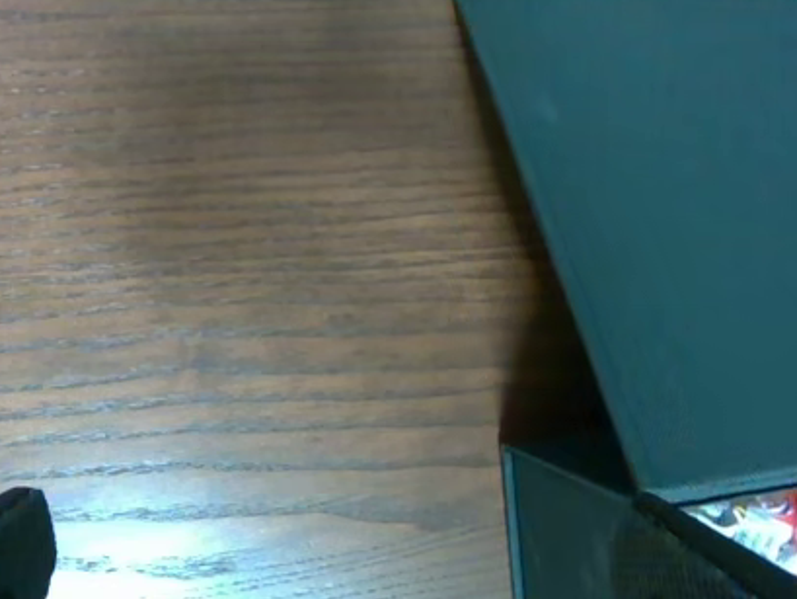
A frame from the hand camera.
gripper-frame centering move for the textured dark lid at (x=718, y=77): right 13.9 cm / up 4.5 cm
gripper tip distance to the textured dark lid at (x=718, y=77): 21.9 cm
